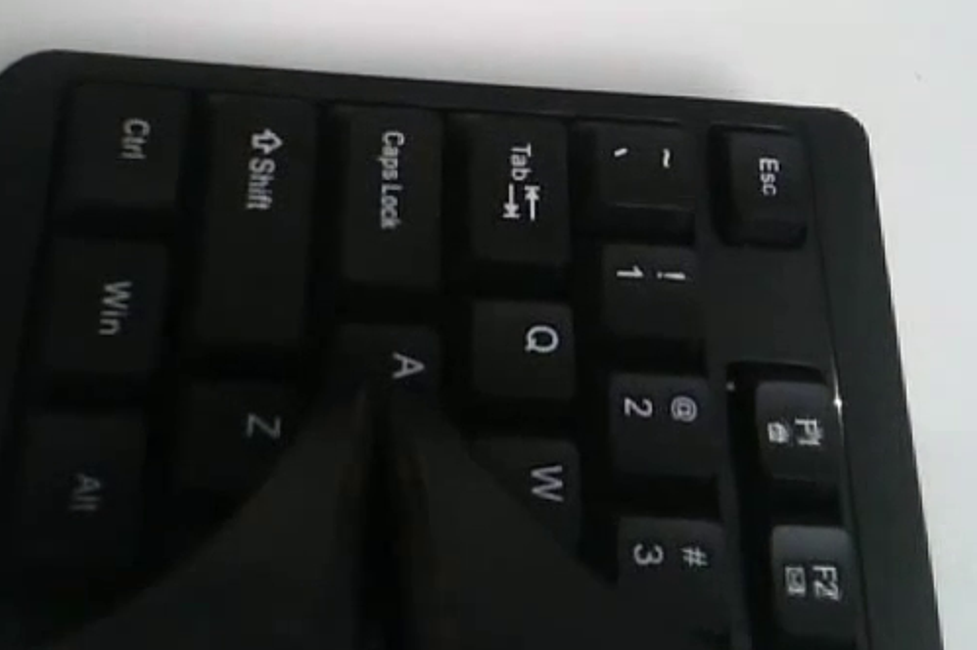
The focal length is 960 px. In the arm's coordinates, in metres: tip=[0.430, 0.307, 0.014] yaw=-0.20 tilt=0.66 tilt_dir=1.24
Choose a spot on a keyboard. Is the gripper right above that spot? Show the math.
Keyboard: at (633, 284)
Where the gripper would land: (353, 508)
Offset right in the image ≈ 0.037 m
Offset up in the image ≈ 0.031 m
Image right, in the arm's axes = (cos(yaw), sin(yaw)) = (cos(-0.20), sin(-0.20)) = (0.980, -0.199)
Image up, in the arm's axes = (-sin(yaw), cos(yaw)) = (0.199, 0.980)
Move = offset right · image right + offset up · image up = 0.037 · (0.980, -0.199) + 0.031 · (0.199, 0.980) = (0.042, 0.023) m
New position = tip + move = (0.430, 0.307) + (0.042, 0.023) = (0.472, 0.330) m
Length of the move = √(0.042² + 0.023²) = 0.048 m
Lined up (within 0.02 m)? 0.048 ≥ 0.02, so no
